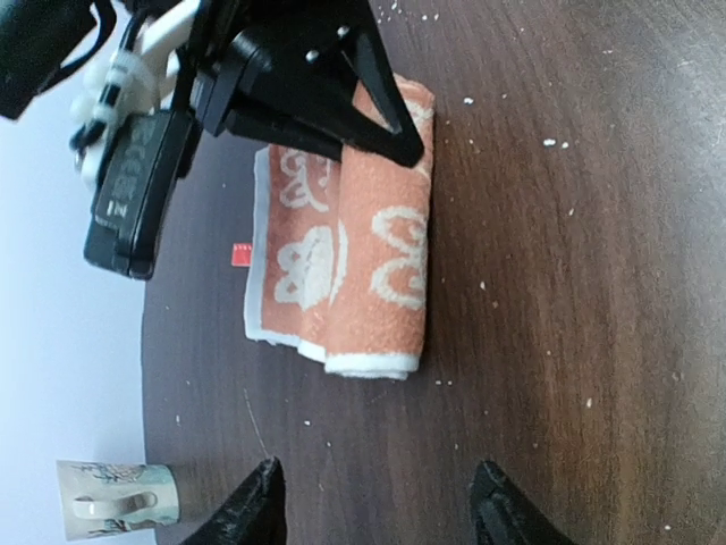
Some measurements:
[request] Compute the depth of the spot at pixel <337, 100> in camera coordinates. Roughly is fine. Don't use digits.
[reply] thirteen centimetres
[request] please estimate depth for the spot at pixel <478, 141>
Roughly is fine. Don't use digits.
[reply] sixteen centimetres
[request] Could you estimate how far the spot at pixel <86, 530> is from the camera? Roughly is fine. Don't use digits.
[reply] twenty-six centimetres
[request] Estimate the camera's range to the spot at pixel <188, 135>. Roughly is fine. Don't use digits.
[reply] ten centimetres
